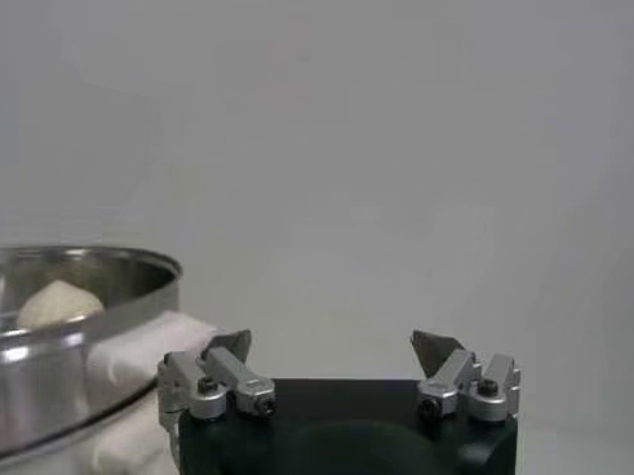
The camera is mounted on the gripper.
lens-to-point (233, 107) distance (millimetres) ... 578
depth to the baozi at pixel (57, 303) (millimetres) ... 392
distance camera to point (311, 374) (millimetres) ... 605
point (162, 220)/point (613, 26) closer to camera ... point (613, 26)
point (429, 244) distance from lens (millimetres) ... 532
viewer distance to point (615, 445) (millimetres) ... 503
